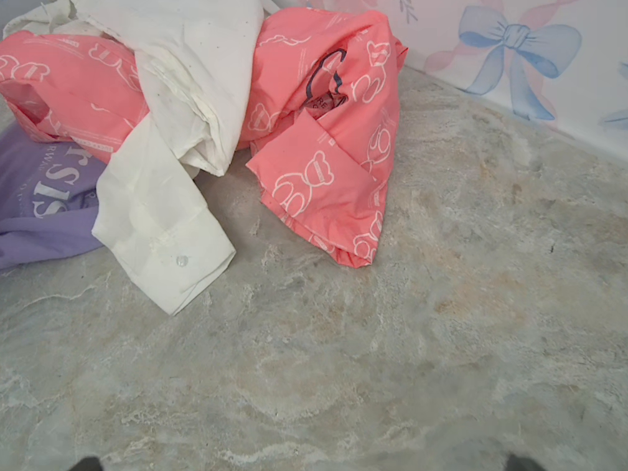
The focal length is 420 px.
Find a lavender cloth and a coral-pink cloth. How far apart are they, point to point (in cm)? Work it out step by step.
Lavender cloth: pixel (28, 185), depth ≈ 44.4 cm
Coral-pink cloth: pixel (66, 79), depth ≈ 41.1 cm
Difference across the image ≈ 11.0 cm
Depth difference = 44.4 - 41.1 = 3.3 cm
Distance = √(difference across the image² + depth difference²) = √(11.0² + 3.3²) = 11.5 cm
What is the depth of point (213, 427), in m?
0.365
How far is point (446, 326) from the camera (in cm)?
41.0
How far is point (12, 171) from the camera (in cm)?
46.2
